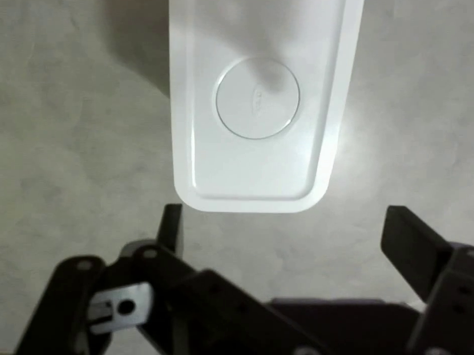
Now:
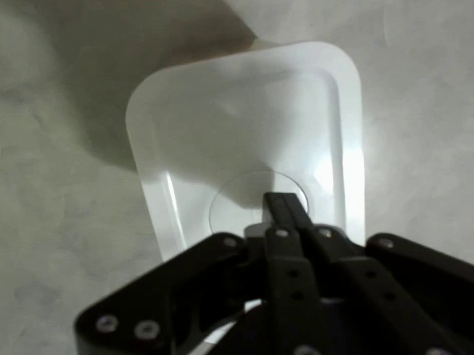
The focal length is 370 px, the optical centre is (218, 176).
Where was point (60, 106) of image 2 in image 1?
[95, 15]
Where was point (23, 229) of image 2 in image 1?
[40, 124]
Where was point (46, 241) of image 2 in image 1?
[59, 140]
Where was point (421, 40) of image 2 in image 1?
[423, 19]
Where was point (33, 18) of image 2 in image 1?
out of view
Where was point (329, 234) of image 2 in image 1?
on the gripper
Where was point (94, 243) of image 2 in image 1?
[101, 150]
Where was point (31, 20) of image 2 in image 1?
out of view
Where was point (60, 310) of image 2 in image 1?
[58, 206]
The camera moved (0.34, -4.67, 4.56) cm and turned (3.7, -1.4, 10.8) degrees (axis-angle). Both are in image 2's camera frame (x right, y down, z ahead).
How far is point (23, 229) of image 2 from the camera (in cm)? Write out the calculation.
Match in image 1: (40, 124)
Lens distortion: small
Corrected for the turn = (40, 124) rotated by (-3.7, 1.4, -10.8) degrees = (47, 181)
Shift in y = 181 − 229 = -48 px
Pixels from centre = 181 − 176 = 5 px
Depth = (focal length × move down − pixels from centre × move ahead) ÷ shift = (370 × (-4.67) − 5 × 4.56) ÷ (-48) = (-1727.9 − 22.8) ÷ (-48) = -1750.7 ÷ (-48) = 36.5 cm
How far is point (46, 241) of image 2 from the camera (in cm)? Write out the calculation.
Match in image 1: (59, 140)
Lens distortion: small
Corrected for the turn = (59, 140) rotated by (-3.7, 1.4, -10.8) degrees = (68, 193)
Shift in y = 193 − 241 = -48 px
Pixels from centre = 193 − 176 = 17 px
Depth = (focal length × move down − pixels from centre × move ahead) ÷ shift = (370 × (-4.67) − 17 × 4.56) ÷ (-48) = (-1727.9 − 77.52) ÷ (-48) = -1805.42 ÷ (-48) = 37.6 cm
